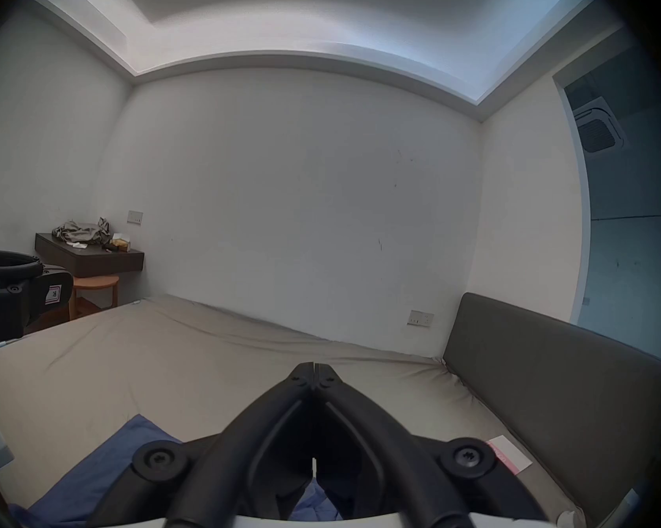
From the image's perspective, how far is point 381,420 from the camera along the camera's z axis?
6.2 cm

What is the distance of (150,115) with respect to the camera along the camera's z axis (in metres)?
1.225

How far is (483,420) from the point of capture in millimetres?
671

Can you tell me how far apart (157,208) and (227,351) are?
3.924ft

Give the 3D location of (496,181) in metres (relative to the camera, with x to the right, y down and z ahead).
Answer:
(1.121, -0.559, 1.186)

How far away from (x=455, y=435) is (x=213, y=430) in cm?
81.6

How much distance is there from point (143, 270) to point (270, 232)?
3.491ft

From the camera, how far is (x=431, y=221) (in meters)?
1.341

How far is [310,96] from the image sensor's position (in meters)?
1.284

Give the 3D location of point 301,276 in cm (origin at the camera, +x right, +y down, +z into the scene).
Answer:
(-17.5, 7.4, 132.8)

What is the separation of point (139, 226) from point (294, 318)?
1.372 m

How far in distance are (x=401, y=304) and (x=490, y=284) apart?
581 millimetres

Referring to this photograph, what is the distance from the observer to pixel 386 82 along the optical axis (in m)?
1.270

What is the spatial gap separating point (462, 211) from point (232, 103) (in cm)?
179.8

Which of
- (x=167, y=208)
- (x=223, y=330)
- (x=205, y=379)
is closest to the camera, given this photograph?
(x=205, y=379)

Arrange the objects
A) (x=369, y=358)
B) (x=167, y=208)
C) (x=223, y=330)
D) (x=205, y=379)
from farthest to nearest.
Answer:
(x=167, y=208) > (x=369, y=358) > (x=223, y=330) > (x=205, y=379)

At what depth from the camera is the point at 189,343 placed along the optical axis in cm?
81.2

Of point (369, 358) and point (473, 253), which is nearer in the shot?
point (369, 358)

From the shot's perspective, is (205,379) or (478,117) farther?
(478,117)

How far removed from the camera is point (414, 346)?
4.503ft

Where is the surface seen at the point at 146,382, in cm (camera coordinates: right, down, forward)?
(-57.5, 37.5, 47.7)

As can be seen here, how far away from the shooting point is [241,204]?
1.298m

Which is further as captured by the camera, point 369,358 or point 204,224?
point 204,224
